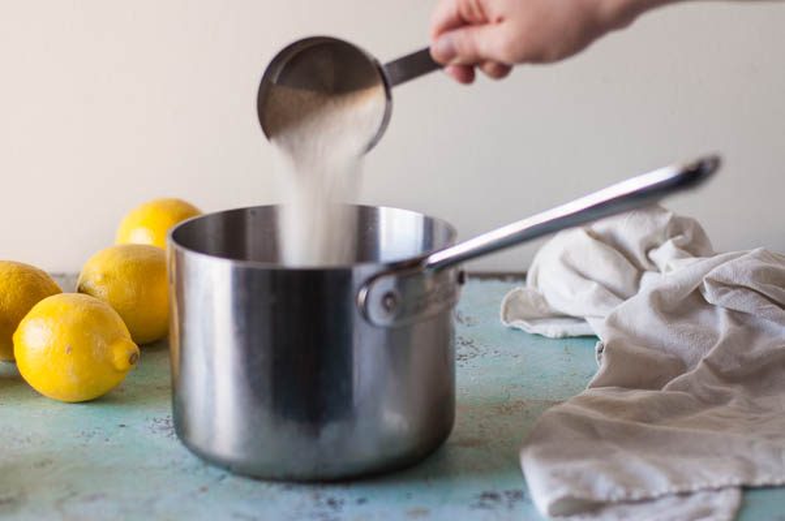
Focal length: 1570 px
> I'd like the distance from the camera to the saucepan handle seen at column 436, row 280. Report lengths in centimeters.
It's 88.3 cm away.
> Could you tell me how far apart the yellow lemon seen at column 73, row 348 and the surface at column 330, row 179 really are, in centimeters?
They're about 19.6 cm apart.
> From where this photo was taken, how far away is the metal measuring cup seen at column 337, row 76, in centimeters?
Roughly 102.3 cm.
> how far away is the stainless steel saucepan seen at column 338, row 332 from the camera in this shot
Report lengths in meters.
I'd estimate 0.861 m.
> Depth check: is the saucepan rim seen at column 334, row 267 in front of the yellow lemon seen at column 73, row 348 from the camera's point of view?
yep
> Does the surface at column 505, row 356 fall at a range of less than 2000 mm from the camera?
yep
